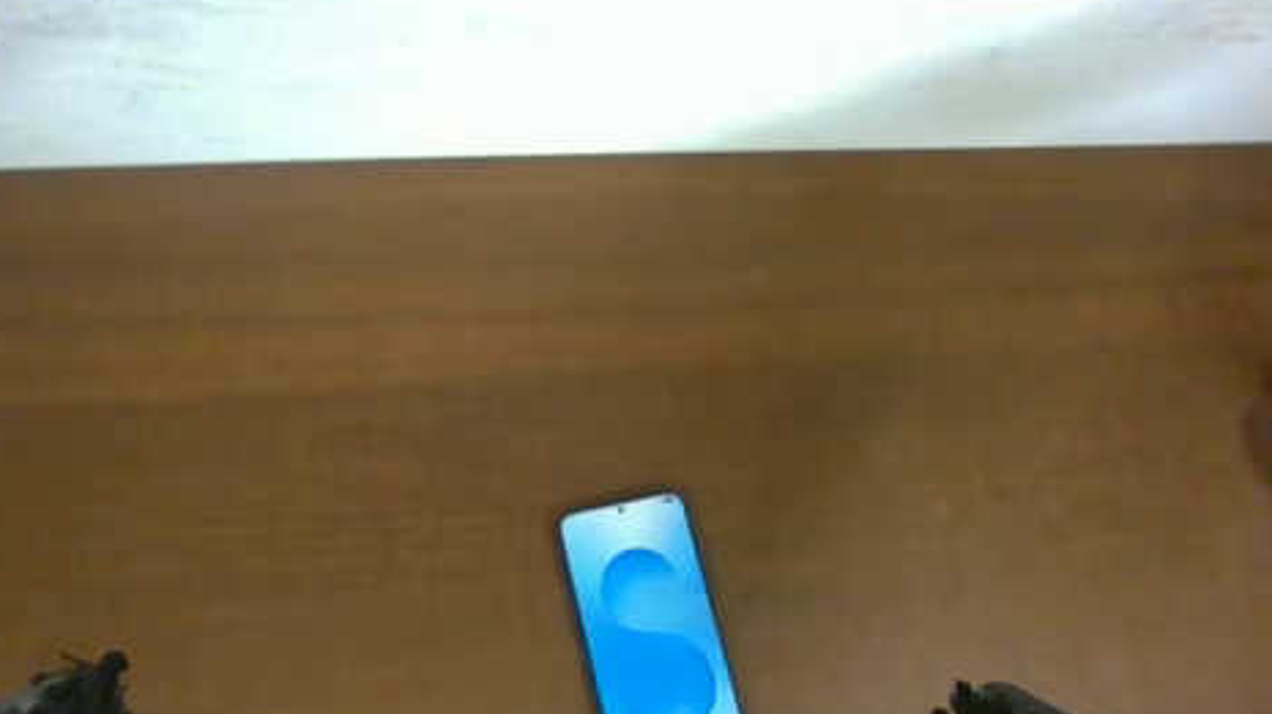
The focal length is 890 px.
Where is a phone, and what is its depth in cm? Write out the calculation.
Location: (652, 641)
Edge pixels: (588, 663), (718, 632)
Size in pixels = √((718 - 588)² + (663 - 632)²) = 134 px
Actual size ≈ 7.4 cm
Depth = focal length × actual size / size in pixels = 890 × 7.4 / 134 = 49.1 cm
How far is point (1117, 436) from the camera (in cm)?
57.2
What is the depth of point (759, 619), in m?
0.51
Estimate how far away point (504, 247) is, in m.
0.56
